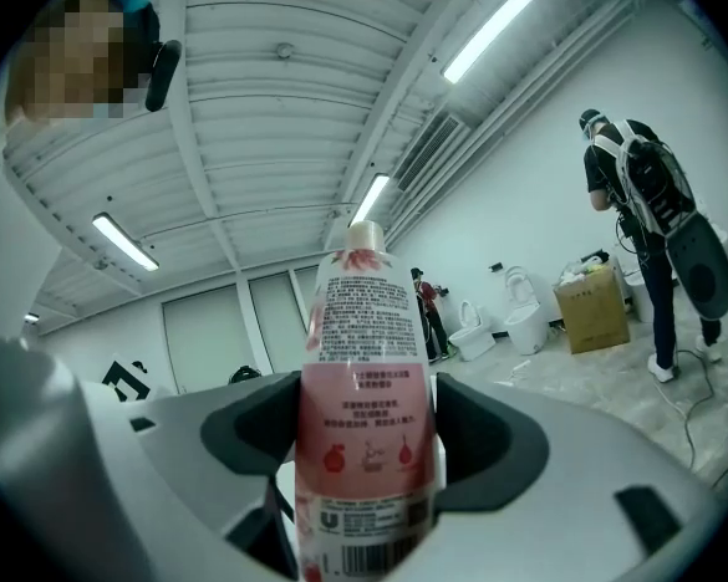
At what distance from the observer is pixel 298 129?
1.446 meters

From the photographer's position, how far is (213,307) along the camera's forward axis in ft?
9.846

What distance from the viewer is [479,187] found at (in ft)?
7.478

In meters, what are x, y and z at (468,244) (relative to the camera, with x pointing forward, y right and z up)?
(2.747, 1.681, 0.747)

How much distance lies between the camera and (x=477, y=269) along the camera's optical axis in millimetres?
2738

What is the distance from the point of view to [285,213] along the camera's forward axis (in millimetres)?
2584

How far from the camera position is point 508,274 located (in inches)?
85.09

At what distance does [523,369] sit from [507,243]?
66.34 inches

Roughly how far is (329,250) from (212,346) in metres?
2.924

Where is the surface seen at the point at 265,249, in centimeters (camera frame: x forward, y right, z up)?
(325.2, -183.4, 76.7)

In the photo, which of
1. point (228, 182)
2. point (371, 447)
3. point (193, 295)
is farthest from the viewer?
point (193, 295)

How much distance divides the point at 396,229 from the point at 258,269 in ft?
9.345

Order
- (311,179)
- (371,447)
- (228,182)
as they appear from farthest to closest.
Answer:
(311,179) > (228,182) > (371,447)

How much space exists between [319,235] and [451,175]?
2588mm

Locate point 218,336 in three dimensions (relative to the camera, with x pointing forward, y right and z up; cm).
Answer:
(290.7, -263.0, -83.4)

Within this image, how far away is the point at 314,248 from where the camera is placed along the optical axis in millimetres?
3744

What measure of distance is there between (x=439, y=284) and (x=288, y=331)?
305.9cm

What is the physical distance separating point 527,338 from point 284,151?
10.912 ft

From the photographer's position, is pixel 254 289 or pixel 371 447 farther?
pixel 254 289

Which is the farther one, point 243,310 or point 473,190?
point 243,310

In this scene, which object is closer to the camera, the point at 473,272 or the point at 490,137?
the point at 490,137

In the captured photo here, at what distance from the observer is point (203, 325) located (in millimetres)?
2851

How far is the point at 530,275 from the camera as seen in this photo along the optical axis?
6.644ft
